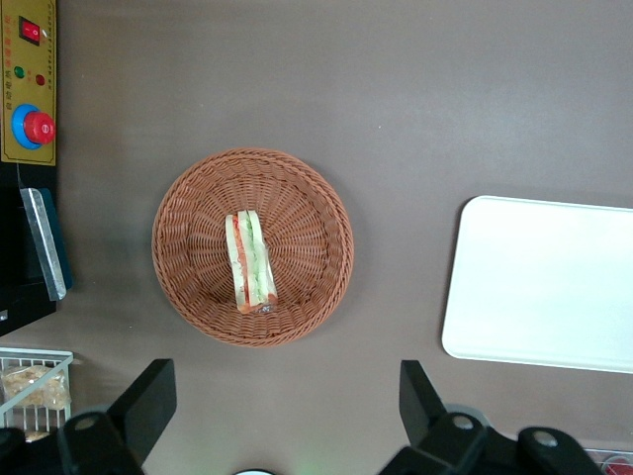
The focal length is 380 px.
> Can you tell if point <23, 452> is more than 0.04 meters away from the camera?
Yes
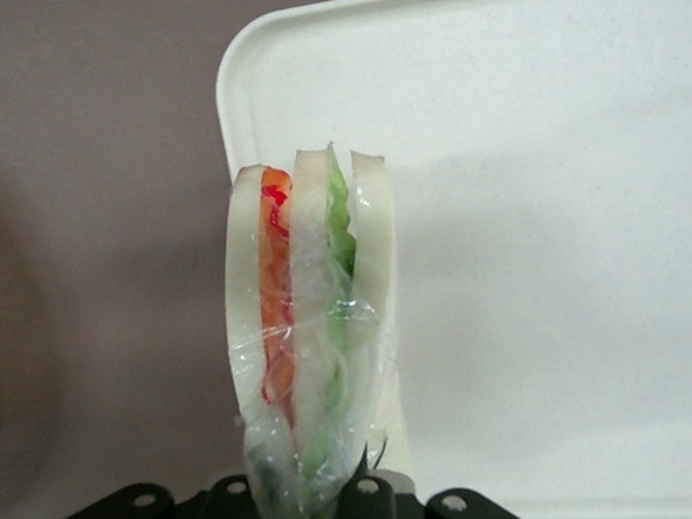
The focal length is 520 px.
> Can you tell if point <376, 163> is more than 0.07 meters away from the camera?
Yes
